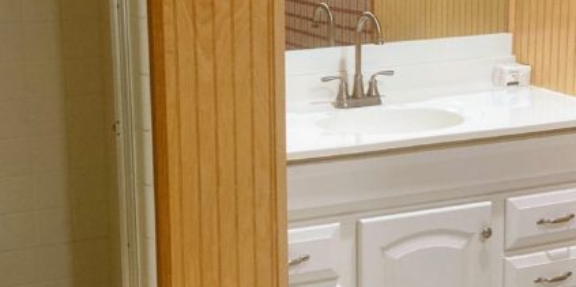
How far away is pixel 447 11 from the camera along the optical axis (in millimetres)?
3409

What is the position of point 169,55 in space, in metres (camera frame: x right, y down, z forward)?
(-0.22, -0.16, 2.02)

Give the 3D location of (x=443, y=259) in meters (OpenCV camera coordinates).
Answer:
(0.42, 0.32, 2.99)

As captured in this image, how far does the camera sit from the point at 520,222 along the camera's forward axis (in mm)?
3056

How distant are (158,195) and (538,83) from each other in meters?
1.75

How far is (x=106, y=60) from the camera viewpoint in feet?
10.3

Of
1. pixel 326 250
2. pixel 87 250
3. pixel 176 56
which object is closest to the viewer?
pixel 176 56

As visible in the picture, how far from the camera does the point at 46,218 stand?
3.25 meters

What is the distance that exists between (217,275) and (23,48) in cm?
126

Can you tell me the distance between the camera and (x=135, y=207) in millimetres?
2136

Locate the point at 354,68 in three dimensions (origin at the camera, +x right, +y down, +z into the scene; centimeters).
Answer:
(20, -22, 326)

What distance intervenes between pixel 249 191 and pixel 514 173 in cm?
112

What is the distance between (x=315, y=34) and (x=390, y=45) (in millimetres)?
257

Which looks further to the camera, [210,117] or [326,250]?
[326,250]

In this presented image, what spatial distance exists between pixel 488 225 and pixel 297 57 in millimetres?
735

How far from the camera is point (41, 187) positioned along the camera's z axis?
10.6 ft

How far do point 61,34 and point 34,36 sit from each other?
0.26ft

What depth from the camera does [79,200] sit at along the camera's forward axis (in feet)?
10.7

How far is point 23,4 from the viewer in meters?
3.10

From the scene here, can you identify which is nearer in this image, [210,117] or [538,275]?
[210,117]

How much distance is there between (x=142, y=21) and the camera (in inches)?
79.3

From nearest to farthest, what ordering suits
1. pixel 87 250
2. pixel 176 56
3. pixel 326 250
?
pixel 176 56 → pixel 326 250 → pixel 87 250
